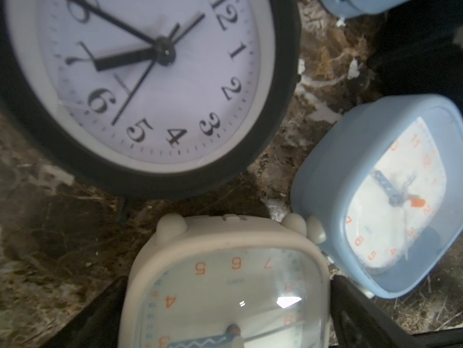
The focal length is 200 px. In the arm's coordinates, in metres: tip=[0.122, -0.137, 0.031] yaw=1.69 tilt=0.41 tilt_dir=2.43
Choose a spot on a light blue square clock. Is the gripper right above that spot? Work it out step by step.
Light blue square clock: at (384, 194)
Where the gripper would land: (216, 256)
Offset right in the image ≈ 0.089 m
Offset up in the image ≈ 0.035 m
Image right, in the arm's axes = (cos(yaw), sin(yaw)) = (cos(1.69), sin(1.69)) = (-0.119, 0.993)
Image up, in the arm's axes = (-sin(yaw), cos(yaw)) = (-0.993, -0.119)
Move = offset right × image right + offset up × image up = 0.089 × (-0.119, 0.993) + 0.035 × (-0.993, -0.119) = (-0.045, 0.084) m
Target = tip + move = (0.122, -0.137) + (-0.045, 0.084) = (0.077, -0.053) m
Distance to move = √((-0.045)² + 0.084²) = 0.095 m
Lined up (within 0.02 m)? 0.095 ≥ 0.02, so no
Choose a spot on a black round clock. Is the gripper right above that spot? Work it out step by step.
Black round clock: at (147, 85)
Where the gripper would land: (216, 256)
Offset right in the image ≈ -0.030 m
Offset up in the image ≈ 0.081 m
Image right, in the arm's axes = (cos(yaw), sin(yaw)) = (cos(1.69), sin(1.69)) = (-0.119, 0.993)
Image up, in the arm's axes = (-sin(yaw), cos(yaw)) = (-0.993, -0.119)
Move = offset right × image right + offset up × image up = -0.030 × (-0.119, 0.993) + 0.081 × (-0.993, -0.119) = (-0.077, -0.039) m
Target = tip + move = (0.122, -0.137) + (-0.077, -0.039) = (0.045, -0.176) m
Distance to move = √((-0.077)² + (-0.039)²) = 0.086 m
Lined up (within 0.02 m)? 0.086 ≥ 0.02, so no
